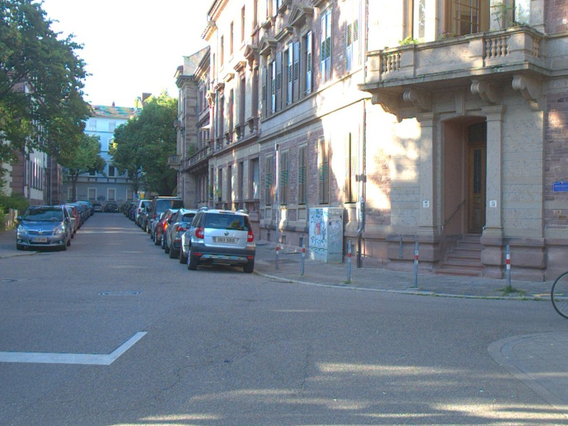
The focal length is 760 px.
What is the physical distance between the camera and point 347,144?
23254 mm

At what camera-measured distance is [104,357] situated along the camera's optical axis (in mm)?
7167

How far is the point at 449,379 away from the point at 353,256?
50.6ft

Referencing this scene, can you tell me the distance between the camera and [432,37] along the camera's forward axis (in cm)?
1853

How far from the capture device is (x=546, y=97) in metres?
17.5

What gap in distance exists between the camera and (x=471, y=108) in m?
19.5

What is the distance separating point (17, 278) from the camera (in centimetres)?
1452

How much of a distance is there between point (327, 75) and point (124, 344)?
18396mm

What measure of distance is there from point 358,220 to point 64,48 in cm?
2028

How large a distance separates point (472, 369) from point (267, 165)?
27650 millimetres

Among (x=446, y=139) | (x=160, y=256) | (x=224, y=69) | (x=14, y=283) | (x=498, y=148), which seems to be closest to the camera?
(x=14, y=283)

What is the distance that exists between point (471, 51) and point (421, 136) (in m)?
2.88

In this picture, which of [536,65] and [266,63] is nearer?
[536,65]

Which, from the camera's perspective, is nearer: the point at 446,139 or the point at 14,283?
the point at 14,283

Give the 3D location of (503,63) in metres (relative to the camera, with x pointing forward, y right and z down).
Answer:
(16.94, 4.98, -3.23)

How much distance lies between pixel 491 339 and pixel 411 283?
7.63 m

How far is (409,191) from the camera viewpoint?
20.2 m

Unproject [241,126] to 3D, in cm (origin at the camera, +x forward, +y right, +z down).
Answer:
(4010, -221, -434)

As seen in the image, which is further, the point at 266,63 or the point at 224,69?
the point at 224,69

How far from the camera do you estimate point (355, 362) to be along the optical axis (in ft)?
23.2

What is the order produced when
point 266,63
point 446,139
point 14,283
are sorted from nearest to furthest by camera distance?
point 14,283 < point 446,139 < point 266,63

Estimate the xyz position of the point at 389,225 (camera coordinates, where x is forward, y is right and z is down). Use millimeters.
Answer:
(20621, 2887, 314)

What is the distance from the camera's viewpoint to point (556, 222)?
17.4 metres
